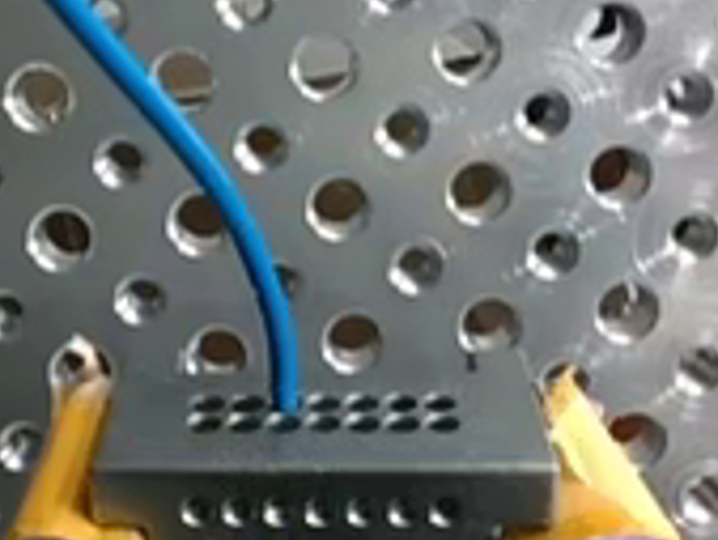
What distance is the connector seen at (325, 448) from the camera at (cm)?
=> 11.7 centimeters
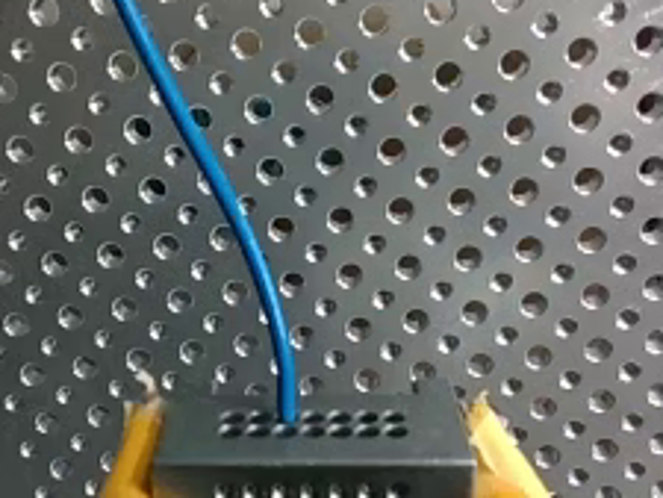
What distance is the surface at (48, 257) from the camera at (cm)?
=> 30.7 centimeters
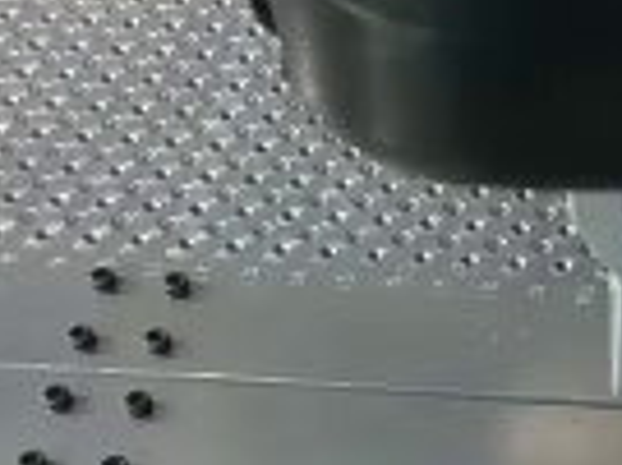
What distance is the surface at (582, 379) from the camera at (cm)?
=> 53.6 centimeters
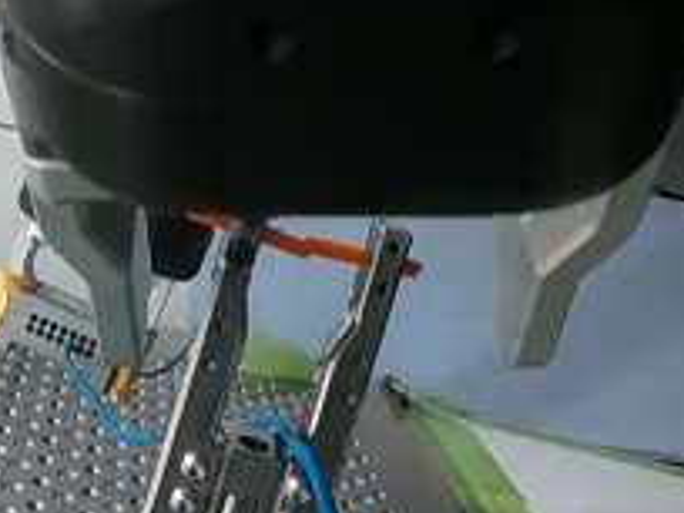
What distance is the connector seen at (48, 330) from the camera at (cm)?
=> 37.1 centimeters
